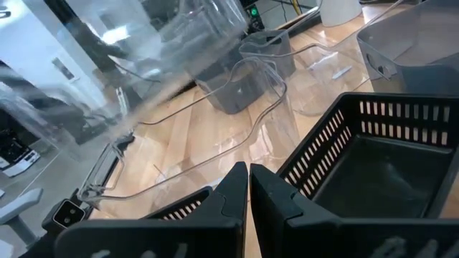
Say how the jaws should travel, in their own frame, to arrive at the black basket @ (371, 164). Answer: Right by 136 mm, down by 60 mm, forward by 115 mm
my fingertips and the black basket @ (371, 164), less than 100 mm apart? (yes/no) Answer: No
